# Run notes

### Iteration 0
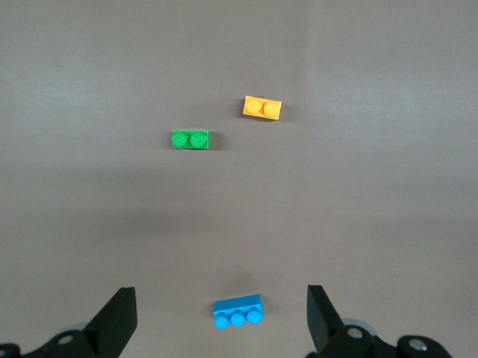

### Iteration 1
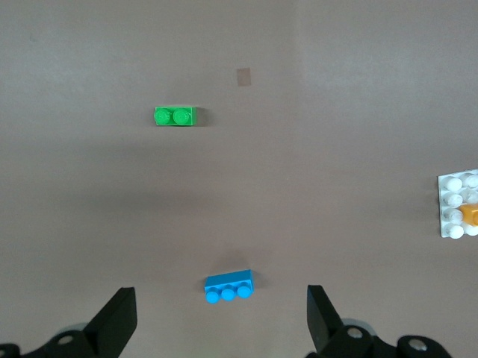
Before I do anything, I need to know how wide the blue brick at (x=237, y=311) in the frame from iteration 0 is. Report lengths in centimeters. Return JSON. {"result_cm": 5.3}
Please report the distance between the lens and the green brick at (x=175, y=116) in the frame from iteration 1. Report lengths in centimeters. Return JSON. {"result_cm": 47.6}
